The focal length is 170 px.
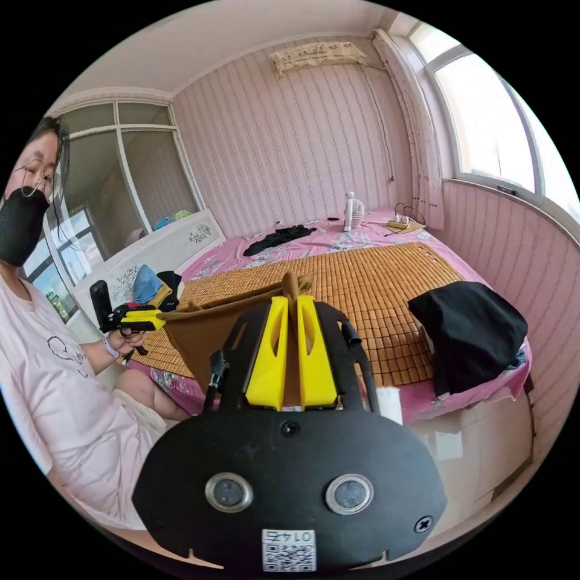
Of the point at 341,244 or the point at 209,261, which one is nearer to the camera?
the point at 341,244

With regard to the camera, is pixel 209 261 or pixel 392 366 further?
pixel 209 261

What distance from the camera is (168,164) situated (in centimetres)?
162.9

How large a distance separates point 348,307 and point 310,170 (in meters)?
1.795

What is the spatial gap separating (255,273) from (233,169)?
64.21 inches

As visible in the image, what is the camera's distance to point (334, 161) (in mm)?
1524

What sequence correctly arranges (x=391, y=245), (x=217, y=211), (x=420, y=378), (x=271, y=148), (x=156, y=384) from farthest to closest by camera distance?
(x=217, y=211), (x=271, y=148), (x=391, y=245), (x=156, y=384), (x=420, y=378)

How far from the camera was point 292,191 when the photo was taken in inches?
72.02

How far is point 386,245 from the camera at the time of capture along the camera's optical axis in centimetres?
97.6

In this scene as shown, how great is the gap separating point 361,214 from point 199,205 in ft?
6.953

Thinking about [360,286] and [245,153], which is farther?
[245,153]

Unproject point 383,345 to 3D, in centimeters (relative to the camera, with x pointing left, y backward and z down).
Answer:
(-28.4, -46.1, 15.1)

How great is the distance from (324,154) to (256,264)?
1.512m

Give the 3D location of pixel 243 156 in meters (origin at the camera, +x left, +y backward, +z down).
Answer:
(0.577, -1.603, -1.697)

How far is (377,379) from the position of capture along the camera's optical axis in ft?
1.263

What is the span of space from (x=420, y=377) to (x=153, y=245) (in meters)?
2.052

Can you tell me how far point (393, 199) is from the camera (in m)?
1.649

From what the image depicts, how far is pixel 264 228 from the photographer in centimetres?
217.3

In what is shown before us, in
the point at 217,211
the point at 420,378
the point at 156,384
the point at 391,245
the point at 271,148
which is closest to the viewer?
the point at 420,378

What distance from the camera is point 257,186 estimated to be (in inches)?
72.40

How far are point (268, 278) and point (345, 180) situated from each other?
1.583 metres

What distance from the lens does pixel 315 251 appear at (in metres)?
1.153

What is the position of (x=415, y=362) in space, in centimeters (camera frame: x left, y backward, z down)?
(-35.3, -38.0, 18.5)
